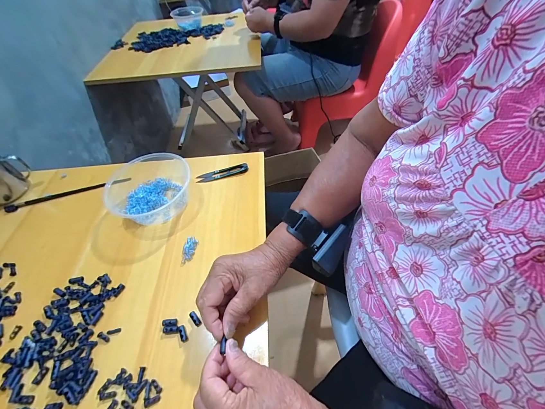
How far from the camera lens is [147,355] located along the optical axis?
1.029 ft

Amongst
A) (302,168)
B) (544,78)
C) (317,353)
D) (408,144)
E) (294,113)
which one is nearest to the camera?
(544,78)

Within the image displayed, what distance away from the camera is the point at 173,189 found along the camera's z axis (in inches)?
19.02

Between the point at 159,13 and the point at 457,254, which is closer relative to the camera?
the point at 457,254

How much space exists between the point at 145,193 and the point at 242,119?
3.375 ft

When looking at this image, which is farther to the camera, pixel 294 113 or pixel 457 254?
pixel 294 113

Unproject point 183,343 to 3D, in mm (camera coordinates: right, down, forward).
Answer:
(-113, 177, 319)

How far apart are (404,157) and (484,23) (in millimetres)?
100

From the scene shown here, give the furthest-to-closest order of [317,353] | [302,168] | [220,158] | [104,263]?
[302,168] → [317,353] → [220,158] → [104,263]

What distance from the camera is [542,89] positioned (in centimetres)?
13.5

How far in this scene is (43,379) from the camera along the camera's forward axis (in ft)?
0.996

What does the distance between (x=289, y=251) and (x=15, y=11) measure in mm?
831

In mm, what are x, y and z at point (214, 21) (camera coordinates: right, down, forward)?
(-254, -798, 1093)

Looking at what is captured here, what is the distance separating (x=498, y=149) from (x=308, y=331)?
2.419ft

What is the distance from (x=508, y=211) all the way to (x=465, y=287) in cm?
6.0

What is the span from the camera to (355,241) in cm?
34.9

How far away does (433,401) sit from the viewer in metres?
0.241

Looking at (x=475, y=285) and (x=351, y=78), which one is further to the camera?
(x=351, y=78)

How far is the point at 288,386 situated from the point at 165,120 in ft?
4.708

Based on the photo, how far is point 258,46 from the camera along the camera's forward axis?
103.0 cm

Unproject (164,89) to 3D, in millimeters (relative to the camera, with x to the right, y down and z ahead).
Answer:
(-598, -634, 1389)

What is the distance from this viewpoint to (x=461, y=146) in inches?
6.84

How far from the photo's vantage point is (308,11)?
79.8 cm
